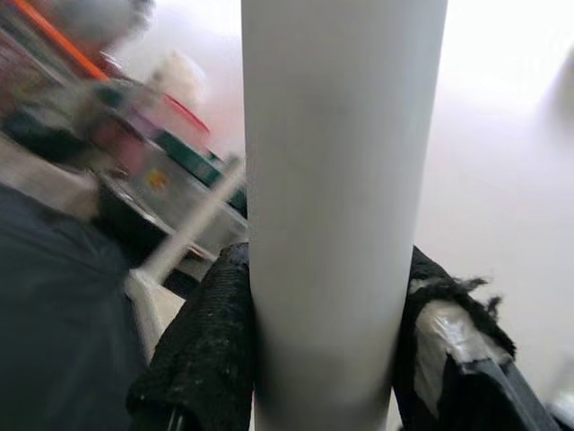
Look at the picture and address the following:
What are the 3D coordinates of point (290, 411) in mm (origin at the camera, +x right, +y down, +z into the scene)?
(0, 37, 70)

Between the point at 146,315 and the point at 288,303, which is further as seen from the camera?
the point at 146,315

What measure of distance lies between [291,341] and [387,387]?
0.076 ft

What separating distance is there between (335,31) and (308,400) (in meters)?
0.062

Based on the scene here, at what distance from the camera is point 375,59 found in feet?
0.171

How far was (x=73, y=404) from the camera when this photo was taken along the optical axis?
33.9 centimetres

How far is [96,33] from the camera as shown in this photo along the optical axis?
93.1 cm

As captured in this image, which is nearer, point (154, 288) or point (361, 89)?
point (361, 89)

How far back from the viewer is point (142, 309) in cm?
60.8

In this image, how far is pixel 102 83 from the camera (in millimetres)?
968

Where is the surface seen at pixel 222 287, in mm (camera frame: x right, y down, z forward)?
(-13, 13, 69)

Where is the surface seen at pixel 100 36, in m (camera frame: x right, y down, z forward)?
(-0.495, -0.461, 0.939)

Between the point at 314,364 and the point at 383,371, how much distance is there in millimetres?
14

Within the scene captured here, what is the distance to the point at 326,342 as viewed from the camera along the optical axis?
62 millimetres

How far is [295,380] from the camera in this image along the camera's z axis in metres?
0.066

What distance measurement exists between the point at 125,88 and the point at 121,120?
3.65 inches

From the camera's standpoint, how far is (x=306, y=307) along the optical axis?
0.061 meters

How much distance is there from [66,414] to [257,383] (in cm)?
34.5

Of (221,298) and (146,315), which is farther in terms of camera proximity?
(146,315)

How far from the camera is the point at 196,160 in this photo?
2.874 ft

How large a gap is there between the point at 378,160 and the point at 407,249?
0.057ft
